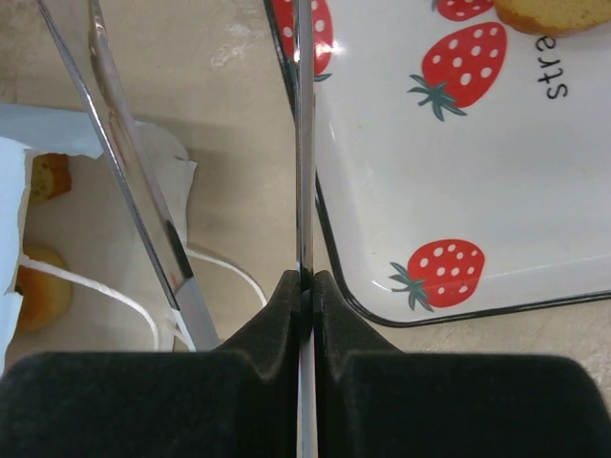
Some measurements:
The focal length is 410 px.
Point column 223, row 88 is how far from the camera? Reply in plain English. The estimated depth of point column 223, row 88 from the camera is 325 millimeters.
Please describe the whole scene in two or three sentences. The photo looks down at a brownish surface on which a white tray with a dark rim and printed strawberries lies at the right, with a rounded golden-brown item at its upper edge. At the left is a pale, open bag-like or box-like object with a thin white strap or cord, and rounded yellowish-brown items can be seen within it. Long metallic strips and a black part of the gripper extend across the foreground.
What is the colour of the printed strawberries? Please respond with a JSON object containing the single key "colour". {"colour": "red"}
Looking at this photo, what's the depth of the point seen at column 520, row 191? Reply in plain English. From where the picture was taken, the point seen at column 520, row 191 is about 258 millimeters away.
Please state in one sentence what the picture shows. The picture shows a gripper's view of a strawberry-patterned tray beside a pale container with a thin white strap or cord, both resting on a brownish surface.
